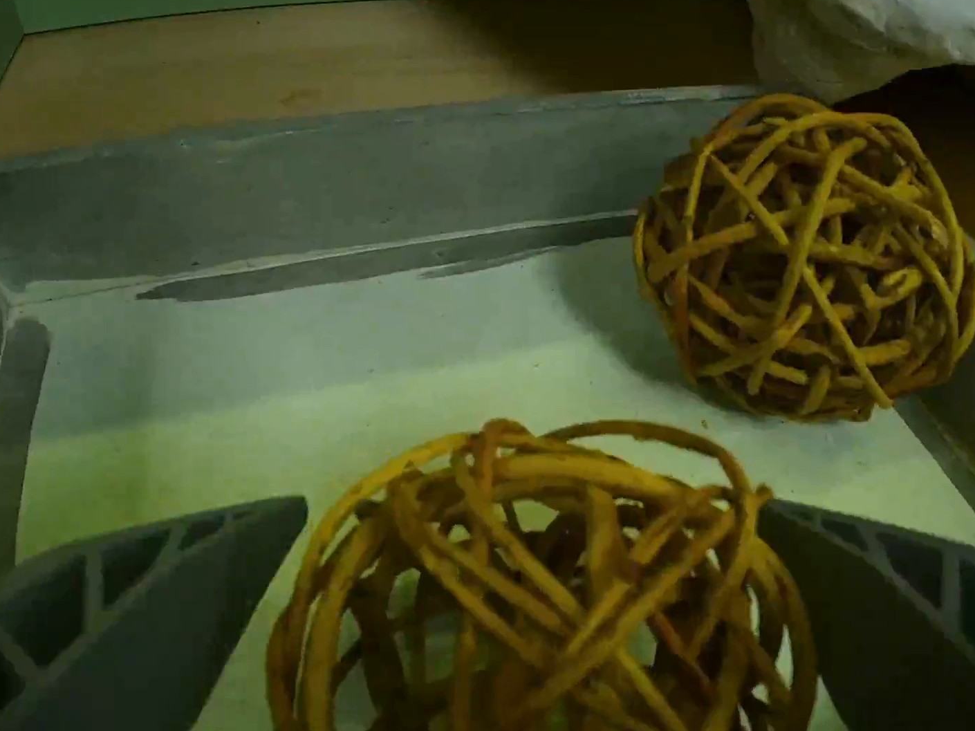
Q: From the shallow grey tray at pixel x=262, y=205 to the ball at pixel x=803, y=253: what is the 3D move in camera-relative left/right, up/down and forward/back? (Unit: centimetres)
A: Right: 13.3 cm, then down: 2.0 cm, then back: 5.7 cm.
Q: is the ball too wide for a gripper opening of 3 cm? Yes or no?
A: Yes.
